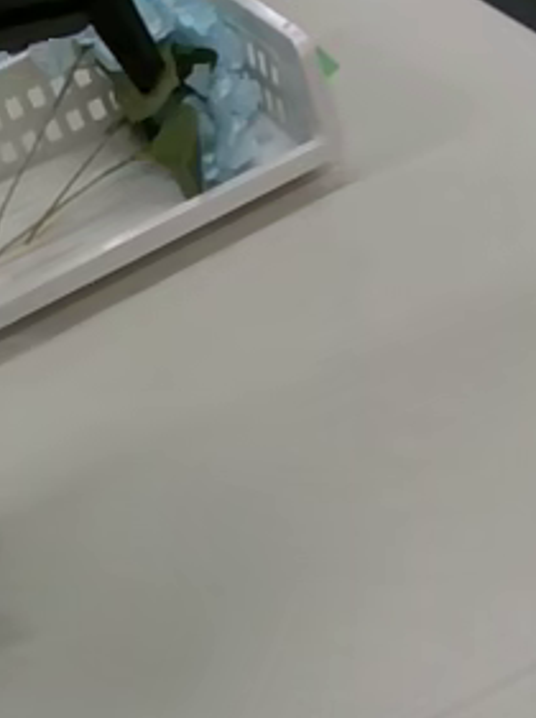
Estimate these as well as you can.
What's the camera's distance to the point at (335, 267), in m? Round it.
0.78
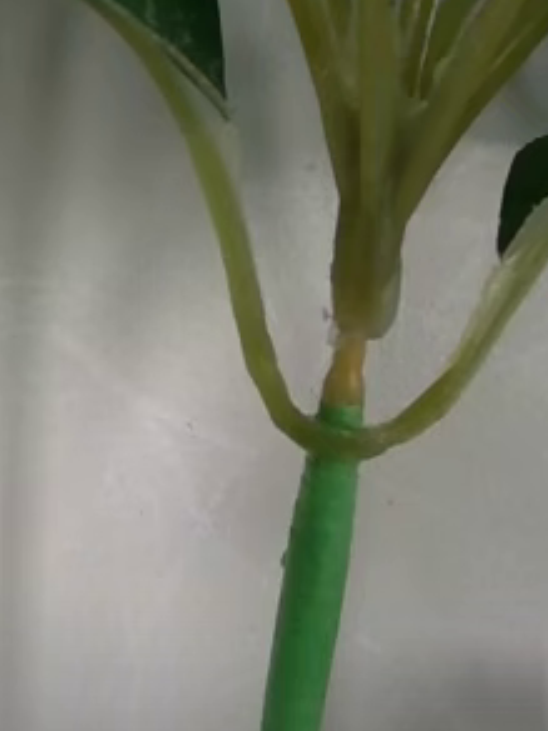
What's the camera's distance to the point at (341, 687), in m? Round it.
0.12
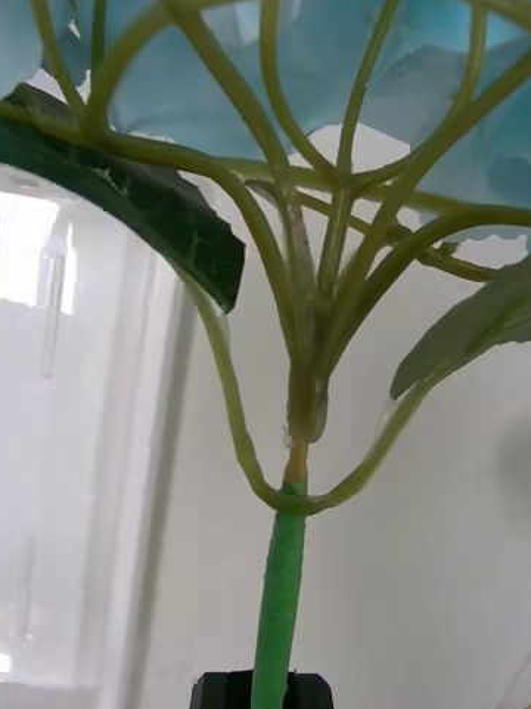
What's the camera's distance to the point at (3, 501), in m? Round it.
0.36
